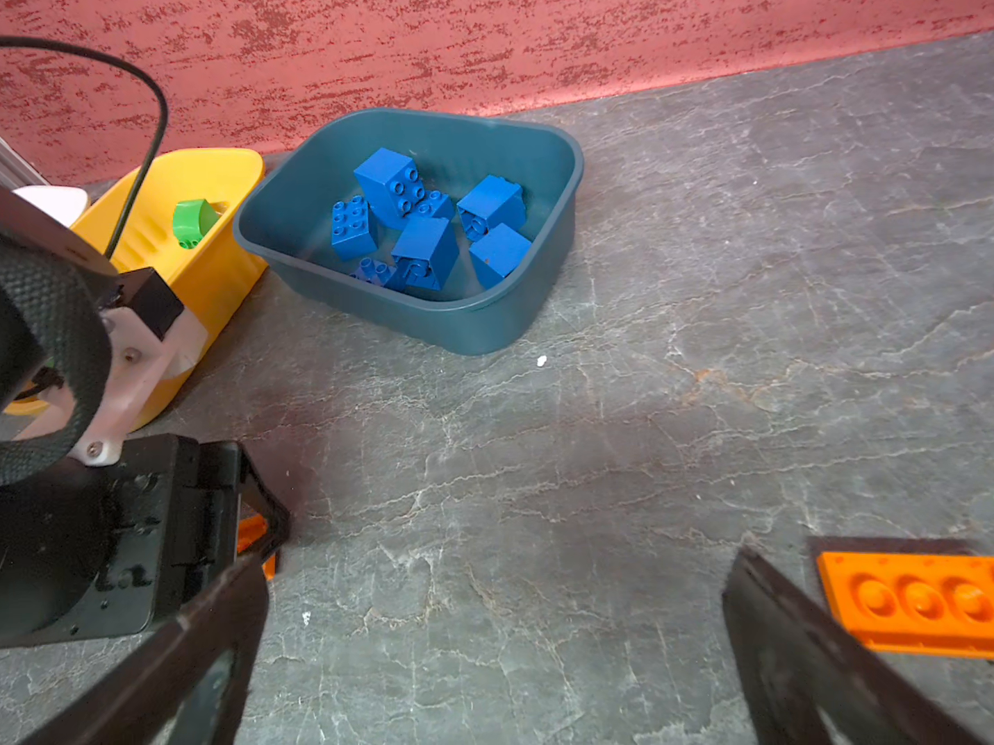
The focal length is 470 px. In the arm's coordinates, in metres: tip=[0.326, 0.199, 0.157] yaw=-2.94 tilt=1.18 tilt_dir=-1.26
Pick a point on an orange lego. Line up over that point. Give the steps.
Orange lego: at (931, 604)
Where the gripper would land: (574, 664)
Offset right in the image ≈ 0.141 m
Offset up in the image ≈ 0.013 m
Image right, in the arm's axes = (cos(yaw), sin(yaw)) = (cos(-2.94), sin(-2.94)) = (-0.980, -0.200)
Image up, in the arm's axes = (-sin(yaw), cos(yaw)) = (0.200, -0.980)
Move = offset right * image right + offset up * image up = 0.141 * (-0.980, -0.200) + 0.013 * (0.200, -0.980) = (-0.136, -0.041) m
Target = tip + move = (0.326, 0.199) + (-0.136, -0.041) = (0.190, 0.158) m
Distance to move = sqrt((-0.136)^2 + (-0.041)^2) = 0.142 m
Lined up already (within 0.02 m)? 0.142 >= 0.02, so no
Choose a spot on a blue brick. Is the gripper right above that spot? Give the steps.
Blue brick: at (426, 251)
Where the gripper would land: (574, 664)
Offset right in the image ≈ -0.071 m
Offset up in the image ≈ 0.224 m
Image right, in the arm's axes = (cos(yaw), sin(yaw)) = (cos(-2.94), sin(-2.94)) = (-0.980, -0.200)
Image up, in the arm's axes = (-sin(yaw), cos(yaw)) = (0.200, -0.980)
Move = offset right * image right + offset up * image up = -0.071 * (-0.980, -0.200) + 0.224 * (0.200, -0.980) = (0.114, -0.205) m
Target = tip + move = (0.326, 0.199) + (0.114, -0.205) = (0.440, -0.006) m
Distance to move = sqrt(0.114^2 + (-0.205)^2) = 0.235 m
Lined up (within 0.02 m)? 0.235 >= 0.02, so no
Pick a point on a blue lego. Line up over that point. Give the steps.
Blue lego: at (500, 251)
Where the gripper would land: (574, 664)
Offset right in the image ≈ -0.018 m
Offset up in the image ≈ 0.210 m
Image right, in the arm's axes = (cos(yaw), sin(yaw)) = (cos(-2.94), sin(-2.94)) = (-0.980, -0.200)
Image up, in the arm's axes = (-sin(yaw), cos(yaw)) = (0.200, -0.980)
Move = offset right * image right + offset up * image up = -0.018 * (-0.980, -0.200) + 0.210 * (0.200, -0.980) = (0.060, -0.202) m
Target = tip + move = (0.326, 0.199) + (0.060, -0.202) = (0.386, -0.003) m
Distance to move = sqrt(0.060^2 + (-0.202)^2) = 0.211 m
Lined up already (within 0.02 m)? 0.211 >= 0.02, so no
